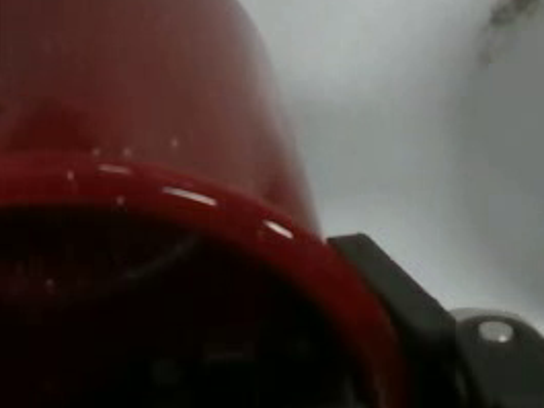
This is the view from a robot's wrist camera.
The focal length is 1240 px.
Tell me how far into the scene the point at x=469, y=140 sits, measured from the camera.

The camera is 27.1 cm from the point at x=469, y=140.

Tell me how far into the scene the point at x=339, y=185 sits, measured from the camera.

The camera is 27.3 cm from the point at x=339, y=185.

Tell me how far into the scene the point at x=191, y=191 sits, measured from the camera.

The camera is 13.8 cm from the point at x=191, y=191.

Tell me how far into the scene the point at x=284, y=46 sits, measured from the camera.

The camera is 26.2 cm from the point at x=284, y=46.

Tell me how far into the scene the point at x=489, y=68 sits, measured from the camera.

The camera is 26.6 cm from the point at x=489, y=68.

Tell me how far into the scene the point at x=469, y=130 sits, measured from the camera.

The camera is 27.1 cm from the point at x=469, y=130.

